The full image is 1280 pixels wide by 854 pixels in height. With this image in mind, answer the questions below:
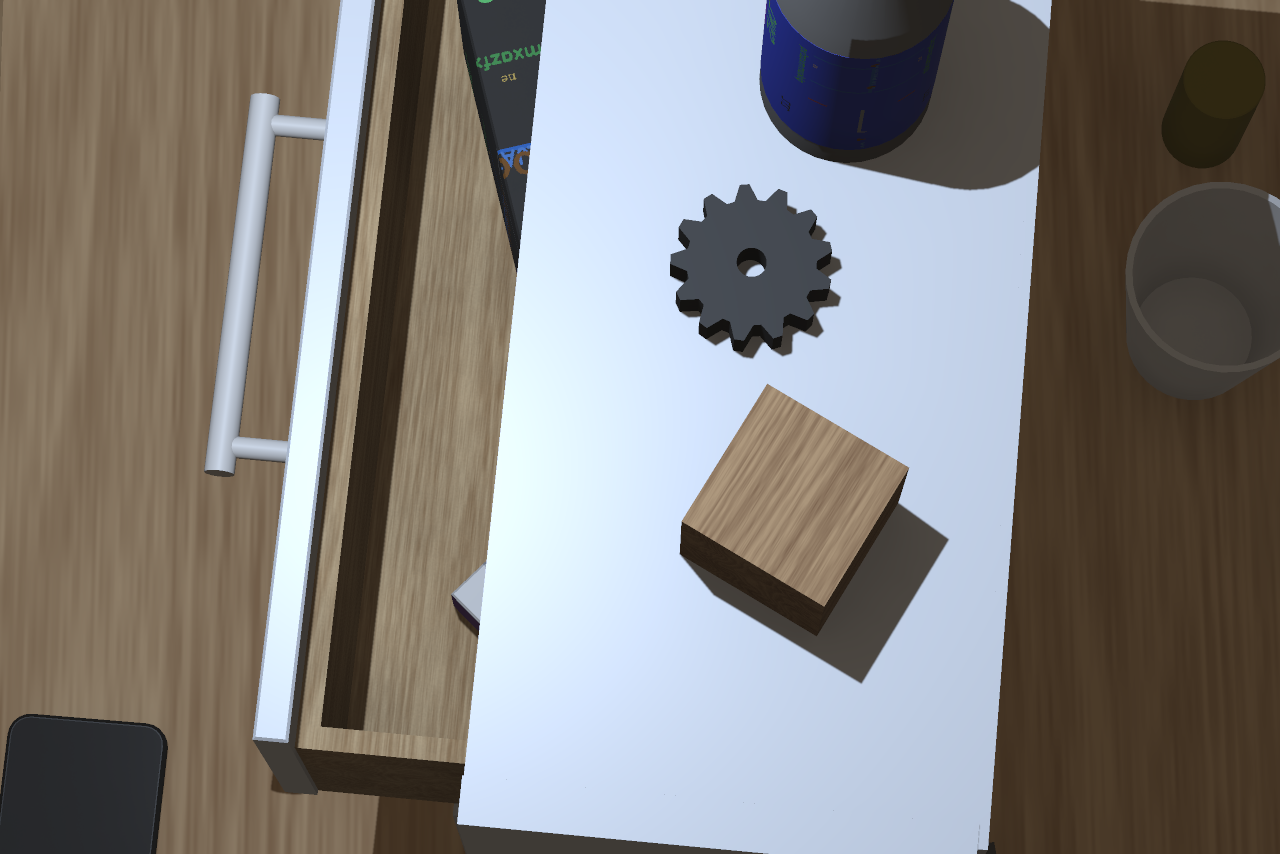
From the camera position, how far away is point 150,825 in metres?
1.737

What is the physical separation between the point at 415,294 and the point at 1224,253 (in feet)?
1.488

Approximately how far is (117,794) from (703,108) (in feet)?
1.778

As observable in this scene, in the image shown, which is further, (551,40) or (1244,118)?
(1244,118)

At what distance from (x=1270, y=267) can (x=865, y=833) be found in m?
0.545

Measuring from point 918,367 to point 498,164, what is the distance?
18.1 cm

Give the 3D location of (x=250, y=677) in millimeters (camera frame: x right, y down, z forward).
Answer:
(-175, 112, 1761)

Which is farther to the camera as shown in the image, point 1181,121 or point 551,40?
point 1181,121

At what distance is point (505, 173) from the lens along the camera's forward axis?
1.382 metres

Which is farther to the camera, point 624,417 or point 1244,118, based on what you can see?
point 1244,118

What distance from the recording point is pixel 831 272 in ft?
4.372

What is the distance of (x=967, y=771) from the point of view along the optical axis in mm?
1294

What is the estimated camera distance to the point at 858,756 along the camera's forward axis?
1.295 metres

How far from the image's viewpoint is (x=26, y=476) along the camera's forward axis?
1782 millimetres

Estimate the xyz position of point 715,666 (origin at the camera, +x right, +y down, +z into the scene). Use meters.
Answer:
(0.025, 0.079, 1.302)

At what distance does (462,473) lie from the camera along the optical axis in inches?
57.61

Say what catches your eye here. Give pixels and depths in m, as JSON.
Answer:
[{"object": "cylinder", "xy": [1213, 104], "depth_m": 1.744}, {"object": "cup", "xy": [1205, 289], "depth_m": 1.799}]

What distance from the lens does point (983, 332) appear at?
132.8cm
